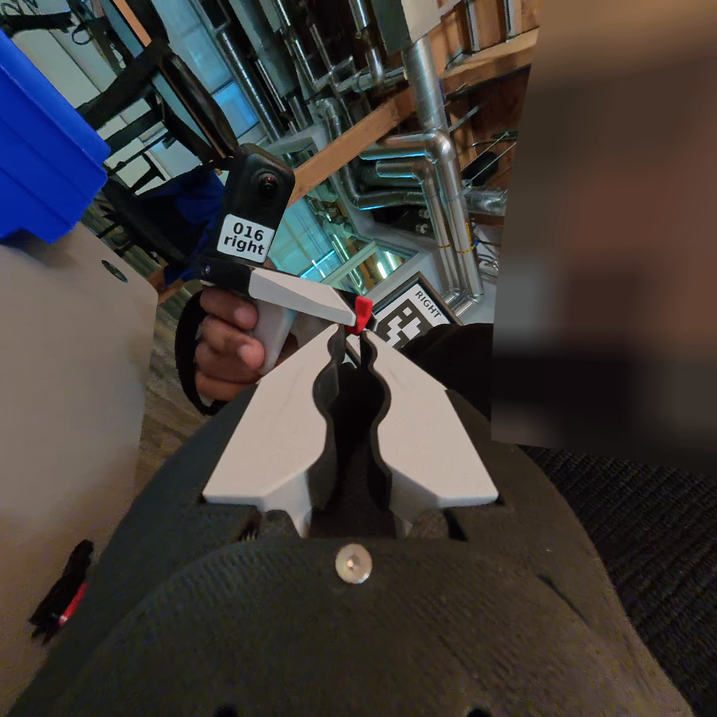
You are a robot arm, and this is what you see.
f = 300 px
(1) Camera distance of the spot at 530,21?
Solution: 2.115 metres
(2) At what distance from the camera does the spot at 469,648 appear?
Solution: 0.041 metres
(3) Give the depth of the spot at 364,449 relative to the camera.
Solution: 0.308 metres
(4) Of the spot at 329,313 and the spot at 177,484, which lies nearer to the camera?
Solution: The spot at 177,484
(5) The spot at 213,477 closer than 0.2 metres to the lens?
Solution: Yes
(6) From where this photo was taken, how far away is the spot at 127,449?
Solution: 0.202 metres
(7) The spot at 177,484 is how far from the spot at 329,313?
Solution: 0.092 metres
